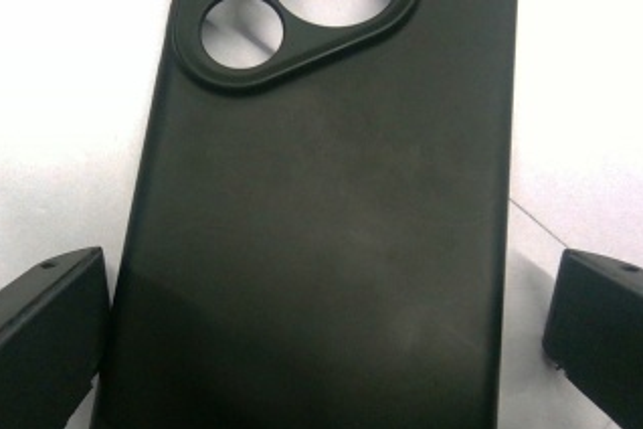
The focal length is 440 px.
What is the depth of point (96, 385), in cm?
8.2
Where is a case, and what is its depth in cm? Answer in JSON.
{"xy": [314, 251], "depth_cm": 8.1}
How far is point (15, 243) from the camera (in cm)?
9.9
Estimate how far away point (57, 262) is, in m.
0.08
